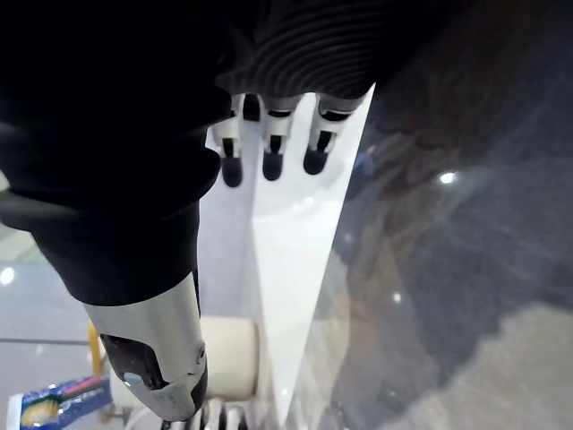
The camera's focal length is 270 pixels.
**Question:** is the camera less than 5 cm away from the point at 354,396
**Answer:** No

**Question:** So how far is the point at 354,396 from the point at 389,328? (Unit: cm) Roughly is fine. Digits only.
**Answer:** 3

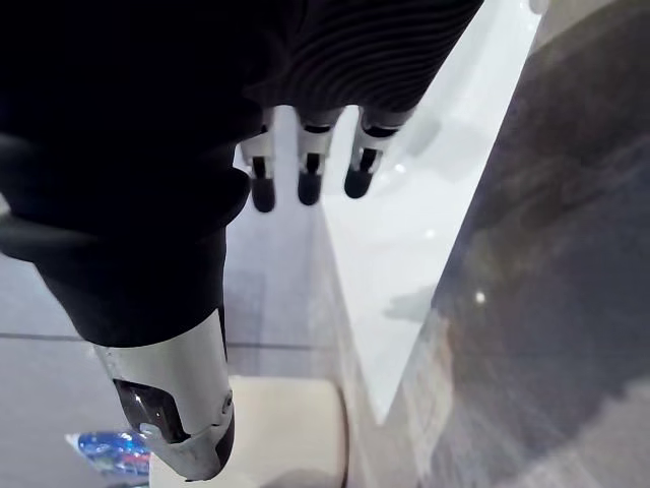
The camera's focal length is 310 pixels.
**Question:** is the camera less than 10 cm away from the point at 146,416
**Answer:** Yes

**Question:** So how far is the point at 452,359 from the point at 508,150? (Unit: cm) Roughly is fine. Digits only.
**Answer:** 5

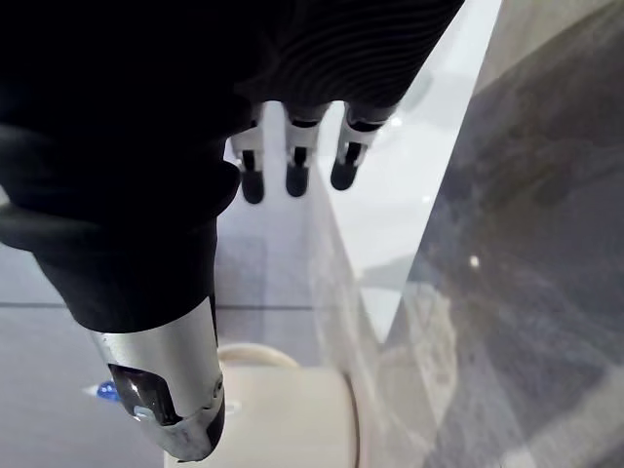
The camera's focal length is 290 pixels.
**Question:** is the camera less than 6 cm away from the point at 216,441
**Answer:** No

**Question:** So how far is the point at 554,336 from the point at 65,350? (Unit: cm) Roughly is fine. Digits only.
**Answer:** 85

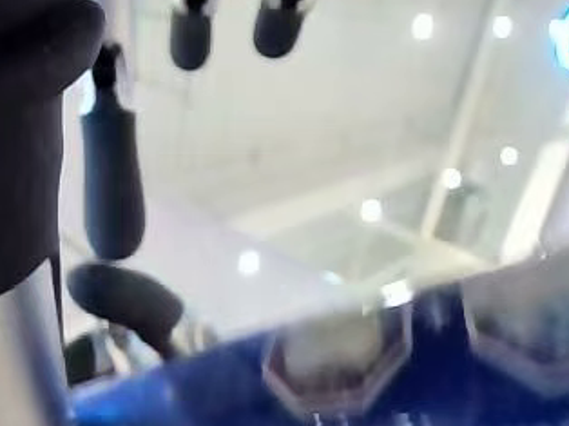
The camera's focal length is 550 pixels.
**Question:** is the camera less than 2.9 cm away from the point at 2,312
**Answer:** No

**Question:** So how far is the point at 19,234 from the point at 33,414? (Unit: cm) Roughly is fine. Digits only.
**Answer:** 4

